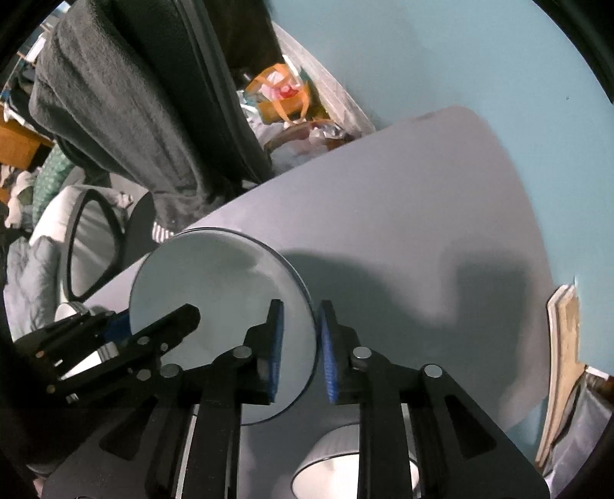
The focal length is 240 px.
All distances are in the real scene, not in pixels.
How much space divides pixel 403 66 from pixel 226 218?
317 millimetres

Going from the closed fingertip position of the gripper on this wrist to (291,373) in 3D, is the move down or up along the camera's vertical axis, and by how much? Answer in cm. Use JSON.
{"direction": "down", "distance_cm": 3.2}

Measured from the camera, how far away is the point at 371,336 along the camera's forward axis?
0.593 feet

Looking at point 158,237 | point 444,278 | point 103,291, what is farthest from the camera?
point 158,237

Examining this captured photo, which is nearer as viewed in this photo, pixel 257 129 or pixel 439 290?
pixel 439 290

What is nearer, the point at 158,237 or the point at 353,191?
the point at 353,191

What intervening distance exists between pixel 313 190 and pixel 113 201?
1.290 metres

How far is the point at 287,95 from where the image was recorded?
25.93 inches

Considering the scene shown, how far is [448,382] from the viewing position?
0.058 m

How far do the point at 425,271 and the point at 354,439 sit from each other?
16.6 cm

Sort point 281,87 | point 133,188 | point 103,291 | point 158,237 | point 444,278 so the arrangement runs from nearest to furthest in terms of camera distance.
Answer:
point 444,278
point 103,291
point 158,237
point 281,87
point 133,188

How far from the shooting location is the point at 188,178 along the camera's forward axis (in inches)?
13.94

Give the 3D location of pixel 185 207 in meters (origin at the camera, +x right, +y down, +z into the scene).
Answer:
(-0.227, -0.084, 0.434)

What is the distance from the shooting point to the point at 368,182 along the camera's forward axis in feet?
0.624

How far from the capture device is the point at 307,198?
19.8 cm

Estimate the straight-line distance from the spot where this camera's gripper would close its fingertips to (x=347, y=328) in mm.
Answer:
39

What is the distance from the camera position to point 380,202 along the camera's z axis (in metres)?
0.187

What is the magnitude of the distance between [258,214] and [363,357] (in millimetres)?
157

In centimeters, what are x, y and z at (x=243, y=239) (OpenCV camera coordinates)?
(-3.0, -0.5, 12.8)

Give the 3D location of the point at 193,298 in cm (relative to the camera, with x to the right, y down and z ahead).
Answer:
(-6.6, 3.1, 13.8)

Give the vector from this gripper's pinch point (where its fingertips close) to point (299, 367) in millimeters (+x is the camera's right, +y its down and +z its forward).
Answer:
(0, 27, -12)

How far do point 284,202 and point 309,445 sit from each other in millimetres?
243

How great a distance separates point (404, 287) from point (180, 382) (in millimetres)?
173

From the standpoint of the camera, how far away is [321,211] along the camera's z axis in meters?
0.195

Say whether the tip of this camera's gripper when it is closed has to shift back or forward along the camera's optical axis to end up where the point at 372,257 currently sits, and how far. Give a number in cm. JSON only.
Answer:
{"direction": "forward", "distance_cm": 5.6}

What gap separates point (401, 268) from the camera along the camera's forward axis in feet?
0.592

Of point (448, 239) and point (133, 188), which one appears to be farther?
point (133, 188)
